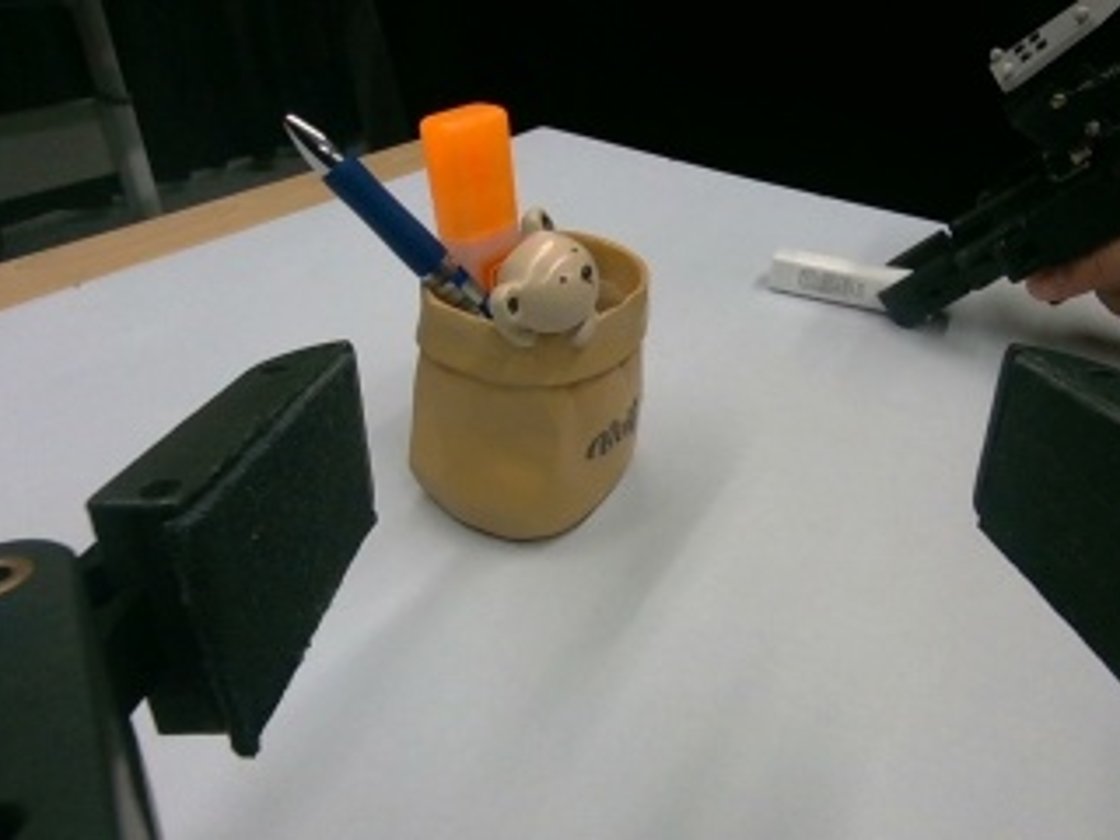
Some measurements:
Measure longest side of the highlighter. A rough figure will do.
Estimated 5 cm.
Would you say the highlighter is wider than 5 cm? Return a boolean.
False
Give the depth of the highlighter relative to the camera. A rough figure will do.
The depth is 22 cm.
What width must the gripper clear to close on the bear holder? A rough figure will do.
Somewhere near 7 cm.
